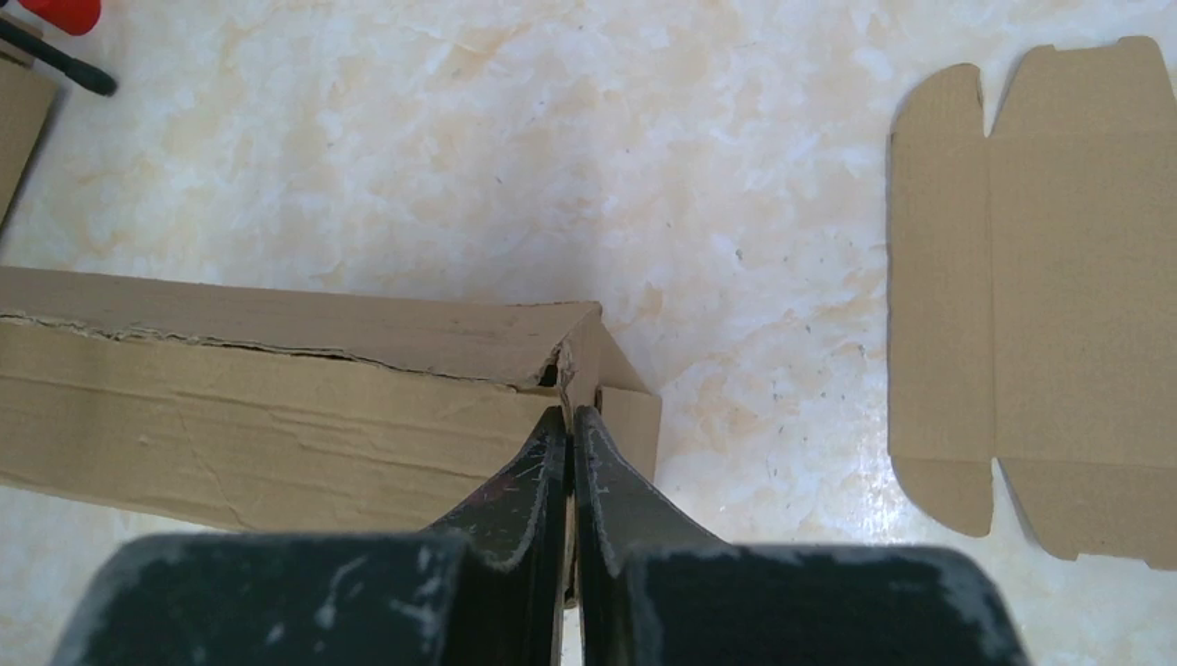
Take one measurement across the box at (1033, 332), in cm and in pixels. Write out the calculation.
True span ≈ 25.4 cm
Edge pixels: (1033, 50), (1033, 530)
Apparent span = 530 − 50 = 480 px
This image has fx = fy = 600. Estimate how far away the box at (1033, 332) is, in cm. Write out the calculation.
Distance = focal length × true span / apparent span = 600 × 25.4 / 480 = 31.8 cm
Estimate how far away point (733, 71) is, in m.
0.358
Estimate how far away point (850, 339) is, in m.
0.327
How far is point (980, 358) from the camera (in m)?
0.310
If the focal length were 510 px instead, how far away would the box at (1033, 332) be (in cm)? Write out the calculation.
Distance = focal length × true span / apparent span = 510 × 25.4 / 480 = 27.0 cm
